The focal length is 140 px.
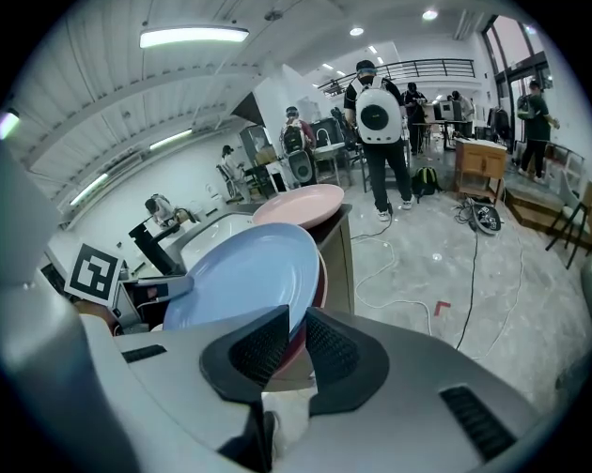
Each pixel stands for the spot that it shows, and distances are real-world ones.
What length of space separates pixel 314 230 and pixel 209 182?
5.23m

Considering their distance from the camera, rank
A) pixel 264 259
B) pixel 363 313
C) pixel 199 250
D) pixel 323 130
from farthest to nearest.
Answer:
pixel 323 130 > pixel 363 313 > pixel 199 250 > pixel 264 259

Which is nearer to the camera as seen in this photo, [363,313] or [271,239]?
[271,239]

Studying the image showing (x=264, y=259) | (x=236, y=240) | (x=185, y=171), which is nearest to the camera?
(x=264, y=259)

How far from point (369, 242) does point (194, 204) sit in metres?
4.96

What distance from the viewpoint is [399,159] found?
112.0cm

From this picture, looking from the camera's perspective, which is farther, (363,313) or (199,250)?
(363,313)

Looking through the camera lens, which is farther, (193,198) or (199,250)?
(193,198)

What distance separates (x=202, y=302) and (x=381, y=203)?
5.285 feet

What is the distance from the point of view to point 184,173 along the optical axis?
139.93 inches

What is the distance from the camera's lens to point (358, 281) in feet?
3.18

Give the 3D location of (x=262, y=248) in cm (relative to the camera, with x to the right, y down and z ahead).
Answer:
(-4.9, 1.7, 20.5)

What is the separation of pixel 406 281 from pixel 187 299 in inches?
45.38

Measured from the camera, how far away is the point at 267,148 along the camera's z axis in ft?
10.21

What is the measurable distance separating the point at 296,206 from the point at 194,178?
5.03 metres

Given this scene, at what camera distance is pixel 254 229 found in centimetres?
21.7

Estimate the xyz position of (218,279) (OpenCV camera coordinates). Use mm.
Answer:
(-117, 64, 193)

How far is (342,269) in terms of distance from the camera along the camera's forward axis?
0.41m

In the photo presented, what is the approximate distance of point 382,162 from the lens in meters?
1.19

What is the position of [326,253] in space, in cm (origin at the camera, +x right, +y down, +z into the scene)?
(7.0, 4.0, 31.9)

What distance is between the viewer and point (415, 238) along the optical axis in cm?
105.6

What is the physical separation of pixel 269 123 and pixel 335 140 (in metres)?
1.59

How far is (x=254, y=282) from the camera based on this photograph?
178 millimetres
